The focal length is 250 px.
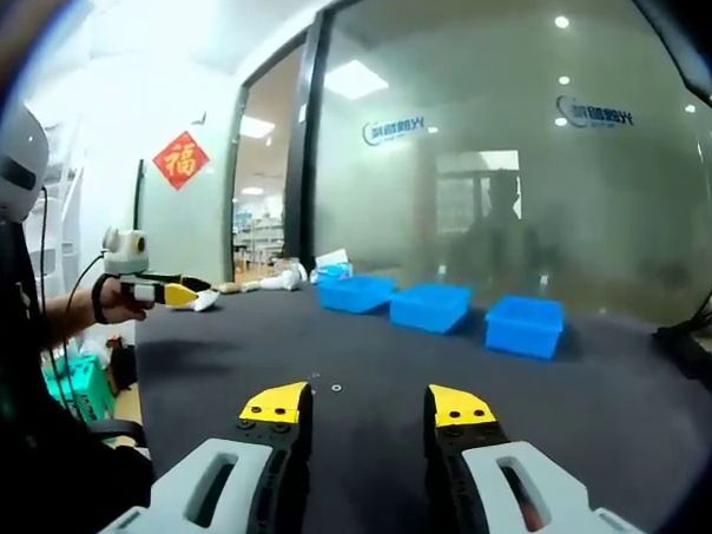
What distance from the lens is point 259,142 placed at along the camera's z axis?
4.765 feet

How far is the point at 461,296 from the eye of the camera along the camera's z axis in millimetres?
477

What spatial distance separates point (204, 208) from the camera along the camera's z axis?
152.8 centimetres

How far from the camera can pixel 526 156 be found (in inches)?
18.77

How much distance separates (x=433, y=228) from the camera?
68.4 centimetres

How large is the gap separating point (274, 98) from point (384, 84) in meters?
1.002

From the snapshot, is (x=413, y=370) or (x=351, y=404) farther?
(x=413, y=370)

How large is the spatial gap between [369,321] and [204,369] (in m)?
0.309

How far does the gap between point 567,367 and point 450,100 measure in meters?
0.730

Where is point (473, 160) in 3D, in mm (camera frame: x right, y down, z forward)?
(313, -289, 577)

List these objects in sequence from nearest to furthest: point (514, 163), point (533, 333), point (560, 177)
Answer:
point (533, 333) → point (560, 177) → point (514, 163)

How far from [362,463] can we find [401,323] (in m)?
0.314

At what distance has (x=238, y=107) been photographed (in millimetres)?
1557

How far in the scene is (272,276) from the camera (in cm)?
78.3

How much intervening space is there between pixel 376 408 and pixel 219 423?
0.148 m

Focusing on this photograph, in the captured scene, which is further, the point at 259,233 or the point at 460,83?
the point at 259,233

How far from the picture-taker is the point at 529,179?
1.585 ft

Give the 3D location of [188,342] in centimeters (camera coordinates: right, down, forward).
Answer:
(-27.4, 12.0, 32.4)

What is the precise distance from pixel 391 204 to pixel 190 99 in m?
1.813

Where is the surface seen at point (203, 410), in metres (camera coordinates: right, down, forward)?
(-0.150, 0.137, 0.178)

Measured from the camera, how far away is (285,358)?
0.310 meters

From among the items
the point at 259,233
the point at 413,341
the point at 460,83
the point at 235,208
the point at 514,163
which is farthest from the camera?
the point at 235,208

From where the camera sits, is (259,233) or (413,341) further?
(259,233)
